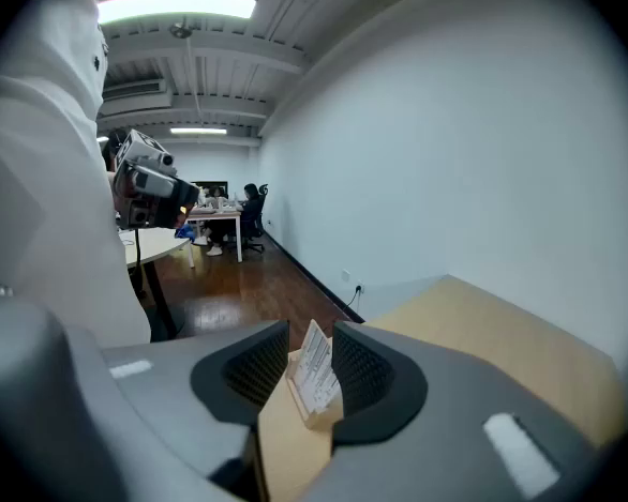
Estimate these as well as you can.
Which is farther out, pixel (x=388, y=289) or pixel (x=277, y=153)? pixel (x=277, y=153)
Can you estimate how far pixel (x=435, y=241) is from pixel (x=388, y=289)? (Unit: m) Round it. 0.5
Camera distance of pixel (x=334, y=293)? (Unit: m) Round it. 1.6
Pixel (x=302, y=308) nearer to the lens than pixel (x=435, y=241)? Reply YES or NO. NO
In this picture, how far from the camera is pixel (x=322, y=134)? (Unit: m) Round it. 1.4
